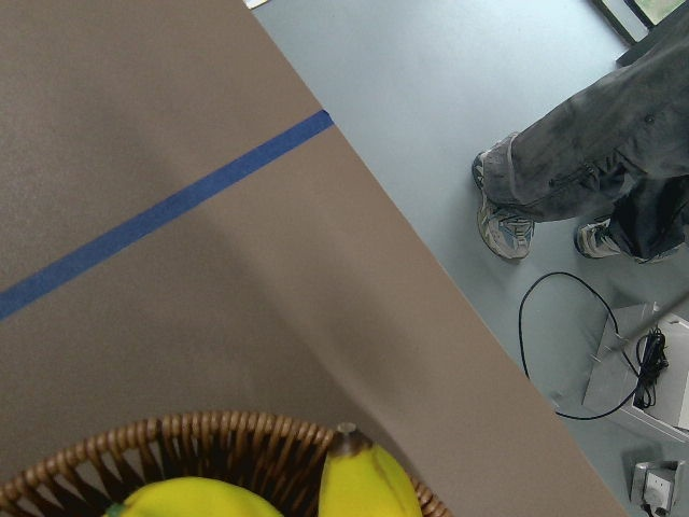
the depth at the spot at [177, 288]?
approximately 22.2 cm
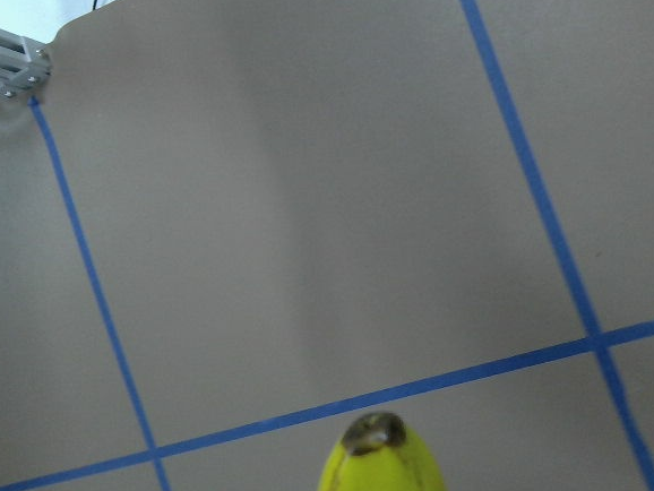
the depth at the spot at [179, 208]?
approximately 47.1 cm
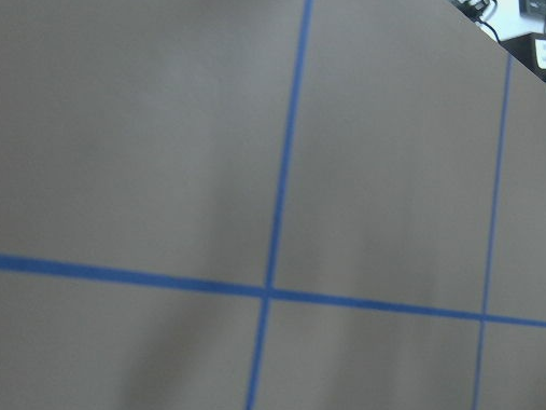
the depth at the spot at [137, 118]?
approximately 37.5 cm
